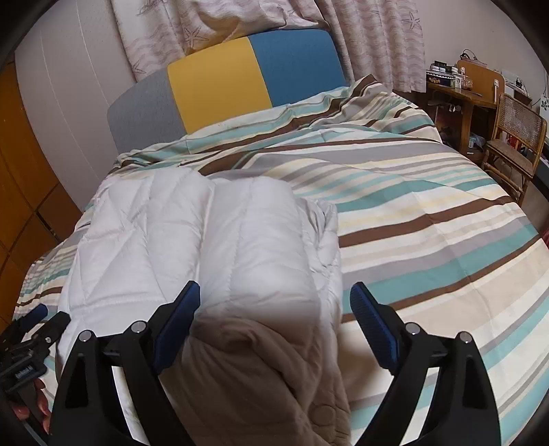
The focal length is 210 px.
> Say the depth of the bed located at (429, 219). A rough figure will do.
20 cm
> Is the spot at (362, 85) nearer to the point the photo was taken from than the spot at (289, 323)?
no
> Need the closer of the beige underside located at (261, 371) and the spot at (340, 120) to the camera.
the beige underside located at (261, 371)
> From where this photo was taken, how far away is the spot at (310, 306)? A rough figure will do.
10 cm
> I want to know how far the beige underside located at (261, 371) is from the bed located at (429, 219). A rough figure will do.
23 cm
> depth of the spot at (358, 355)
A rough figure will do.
13 cm
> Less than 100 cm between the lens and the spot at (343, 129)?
yes
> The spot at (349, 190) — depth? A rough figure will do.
26 cm
